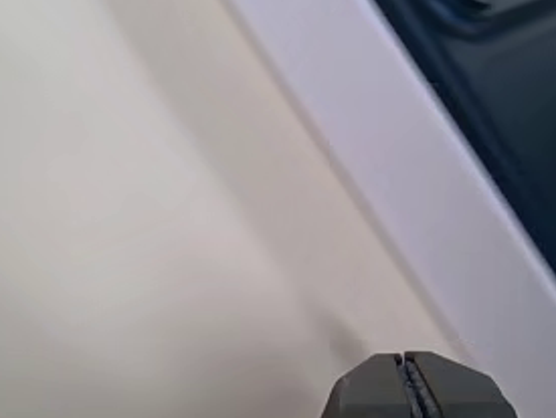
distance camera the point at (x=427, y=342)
12.3 cm.
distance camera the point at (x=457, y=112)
11.6 cm.
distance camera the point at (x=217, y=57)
13.0 cm.
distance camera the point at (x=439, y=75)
11.6 cm.
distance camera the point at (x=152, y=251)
10.5 cm.
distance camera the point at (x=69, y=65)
11.3 cm.
